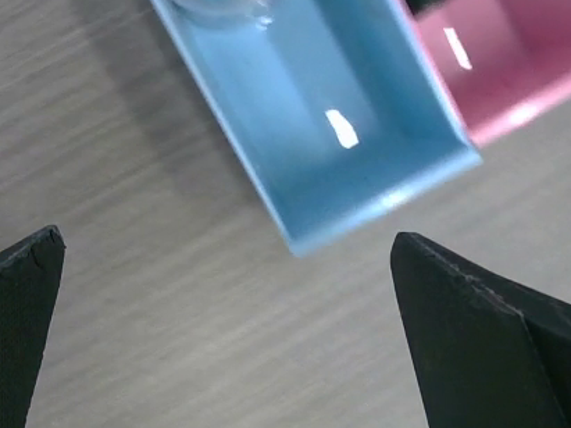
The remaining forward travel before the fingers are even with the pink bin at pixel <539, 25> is 12.3cm.
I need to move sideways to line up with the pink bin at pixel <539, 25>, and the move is 13.6cm right.
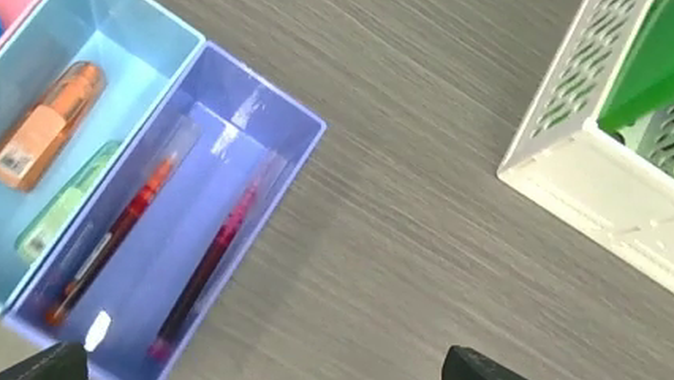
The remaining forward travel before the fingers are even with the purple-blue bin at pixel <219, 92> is 22.0cm.
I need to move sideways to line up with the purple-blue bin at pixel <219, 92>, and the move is 2.8cm left.
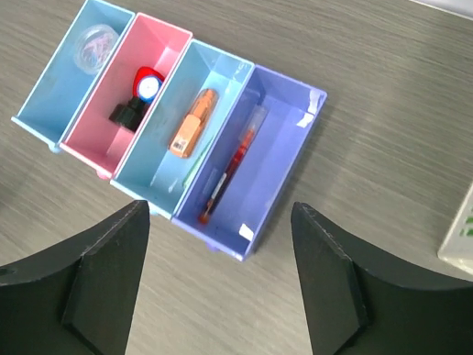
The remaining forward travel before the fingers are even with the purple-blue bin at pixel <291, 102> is 21.6cm.
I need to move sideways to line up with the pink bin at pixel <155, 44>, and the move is 8.2cm left.
